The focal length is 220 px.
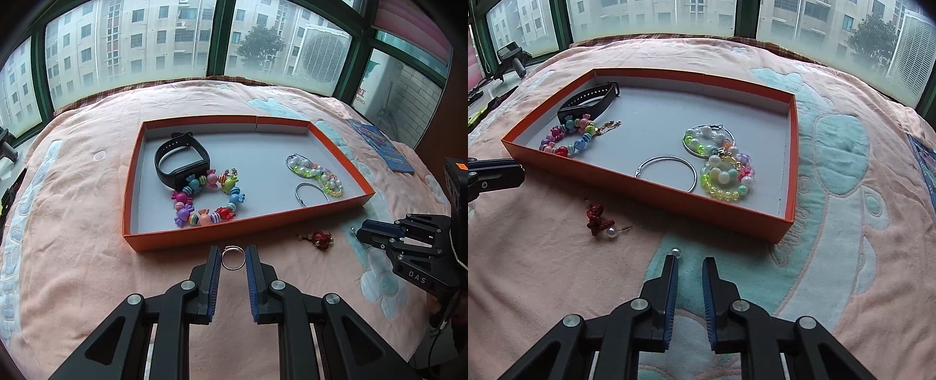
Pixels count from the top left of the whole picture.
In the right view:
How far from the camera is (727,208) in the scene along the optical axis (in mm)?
126

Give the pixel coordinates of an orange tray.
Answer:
(629,184)

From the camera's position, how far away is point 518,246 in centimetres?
12.5

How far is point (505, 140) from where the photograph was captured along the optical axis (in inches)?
6.86

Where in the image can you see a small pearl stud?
(675, 251)

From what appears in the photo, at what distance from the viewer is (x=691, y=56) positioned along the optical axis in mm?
394

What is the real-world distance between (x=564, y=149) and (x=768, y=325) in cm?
21.7

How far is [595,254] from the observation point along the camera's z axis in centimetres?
12.9

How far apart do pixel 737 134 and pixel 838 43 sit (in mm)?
505

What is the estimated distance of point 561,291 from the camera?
109 millimetres

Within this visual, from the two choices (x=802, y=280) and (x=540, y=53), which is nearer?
(x=802, y=280)

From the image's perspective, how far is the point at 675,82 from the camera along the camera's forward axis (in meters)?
0.271

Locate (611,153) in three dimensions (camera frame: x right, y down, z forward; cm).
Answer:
(-8.4, -3.5, 19.2)

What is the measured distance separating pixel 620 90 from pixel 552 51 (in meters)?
0.685

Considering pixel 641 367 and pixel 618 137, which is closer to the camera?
pixel 641 367

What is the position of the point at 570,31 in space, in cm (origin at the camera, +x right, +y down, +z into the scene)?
(-44.5, -56.8, 51.7)

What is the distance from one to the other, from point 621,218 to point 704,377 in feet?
0.385

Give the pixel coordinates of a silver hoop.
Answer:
(668, 172)

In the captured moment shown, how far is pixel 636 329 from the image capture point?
64 mm
